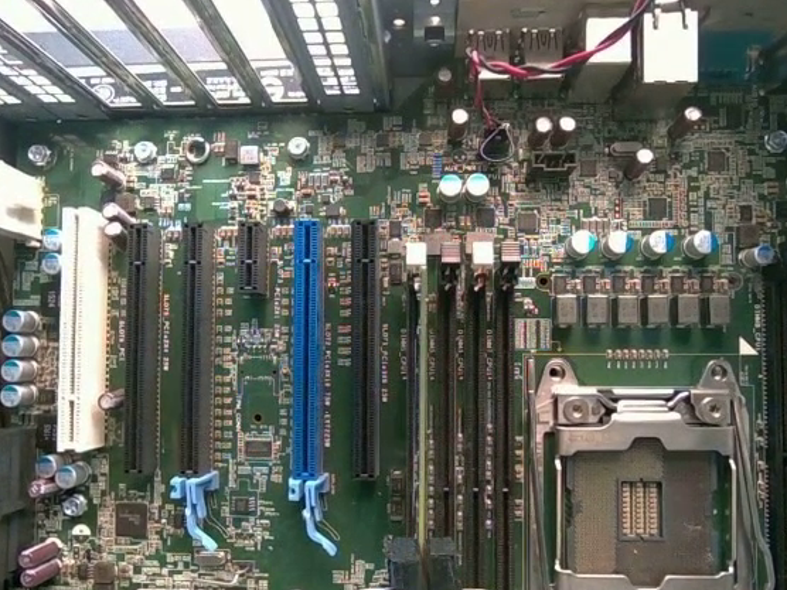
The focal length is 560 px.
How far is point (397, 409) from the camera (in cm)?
20.2
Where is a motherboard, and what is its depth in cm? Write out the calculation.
Pixel: (329, 337)
Opposite edges: (17, 380), (763, 379)
Apparent span = sqrt((763 - 17)^2 + (380 - 379)^2) = 746 px
True span ≈ 27.0 cm
Depth = focal length * true span / apparent span = 560 * 27.0 / 746 = 20.3 cm
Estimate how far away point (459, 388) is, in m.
0.200
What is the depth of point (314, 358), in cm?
19.7
